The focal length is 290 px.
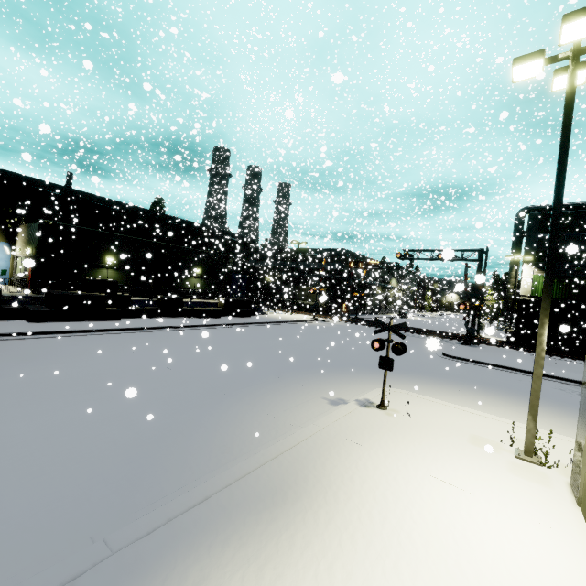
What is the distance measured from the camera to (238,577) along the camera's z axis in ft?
11.6

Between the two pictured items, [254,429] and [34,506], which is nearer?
[34,506]

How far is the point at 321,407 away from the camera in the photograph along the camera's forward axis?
9680 millimetres

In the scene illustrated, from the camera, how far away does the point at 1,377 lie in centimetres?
947

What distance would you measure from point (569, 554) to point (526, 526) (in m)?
0.57

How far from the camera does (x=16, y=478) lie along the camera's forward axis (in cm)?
516

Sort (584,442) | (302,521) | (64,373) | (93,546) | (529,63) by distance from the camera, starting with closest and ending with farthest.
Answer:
(93,546)
(302,521)
(584,442)
(529,63)
(64,373)

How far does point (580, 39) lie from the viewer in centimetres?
660

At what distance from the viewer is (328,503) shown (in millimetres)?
4969

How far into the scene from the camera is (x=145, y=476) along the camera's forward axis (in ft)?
18.2

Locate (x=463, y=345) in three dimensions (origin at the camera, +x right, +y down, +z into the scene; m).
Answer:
(15.45, 4.76, 26.52)

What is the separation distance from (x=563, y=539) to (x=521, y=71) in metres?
10.3

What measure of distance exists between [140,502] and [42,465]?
7.52ft

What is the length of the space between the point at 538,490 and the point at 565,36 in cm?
984

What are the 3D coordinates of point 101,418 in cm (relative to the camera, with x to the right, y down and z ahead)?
(-492, 323, 751)

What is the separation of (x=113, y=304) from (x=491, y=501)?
23.3 m

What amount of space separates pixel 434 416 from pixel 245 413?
592 cm

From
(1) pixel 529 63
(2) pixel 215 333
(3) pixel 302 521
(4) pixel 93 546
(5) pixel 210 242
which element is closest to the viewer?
(4) pixel 93 546

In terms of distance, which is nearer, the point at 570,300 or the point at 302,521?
the point at 302,521

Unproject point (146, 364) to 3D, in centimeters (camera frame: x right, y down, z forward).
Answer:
(-615, 303, 1234)

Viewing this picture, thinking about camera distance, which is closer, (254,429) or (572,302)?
(254,429)

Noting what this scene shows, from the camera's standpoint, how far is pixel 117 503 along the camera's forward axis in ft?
15.9

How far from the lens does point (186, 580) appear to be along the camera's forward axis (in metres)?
3.45
